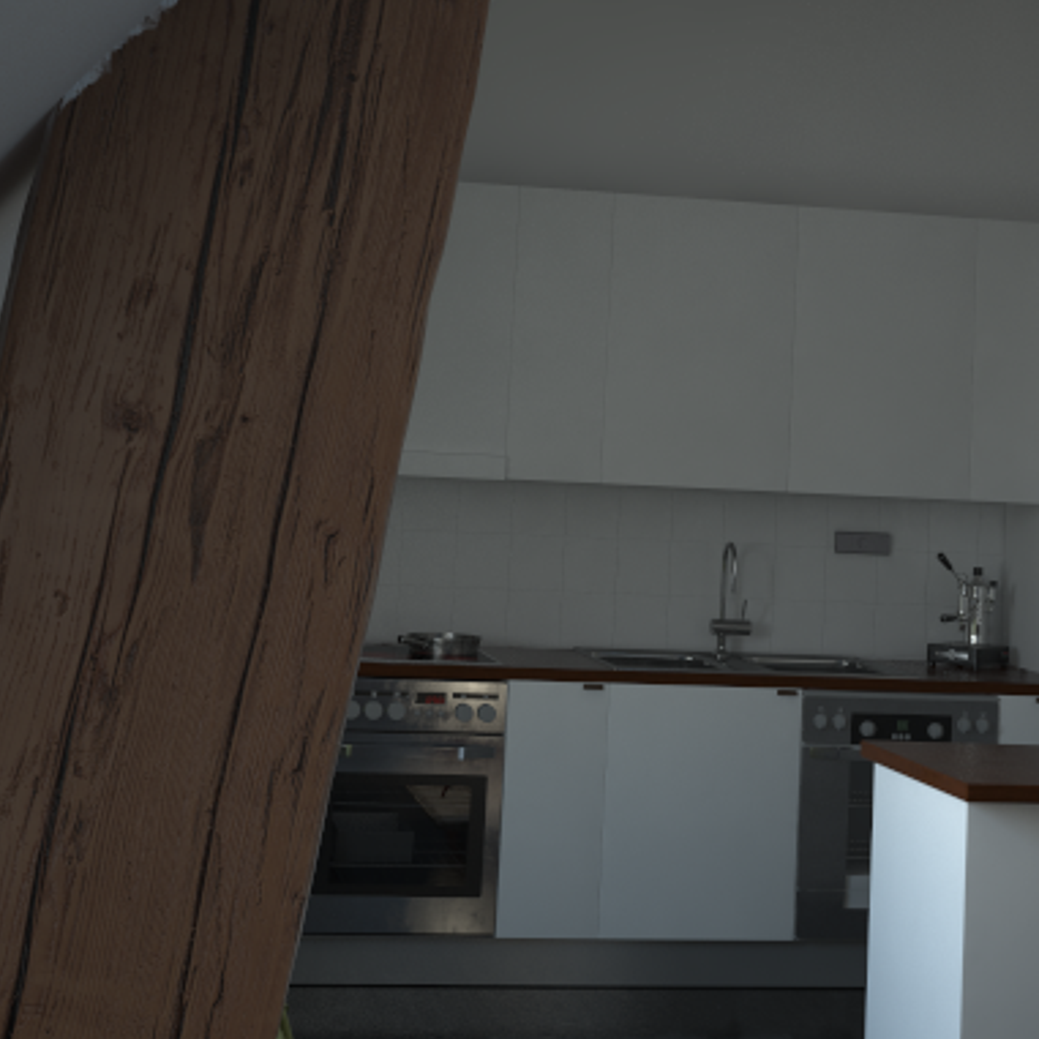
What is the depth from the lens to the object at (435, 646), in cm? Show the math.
Edges: (401, 645), (482, 645)
Real size parallel to the image plane ~ 24.9 cm
Size in the image = 482 - 401 = 81 px
Focal length ~ 2420 px
Distance from the camera = focal length * real size / size in the image = 2420 * 24.9 / 81 = 743.9 cm
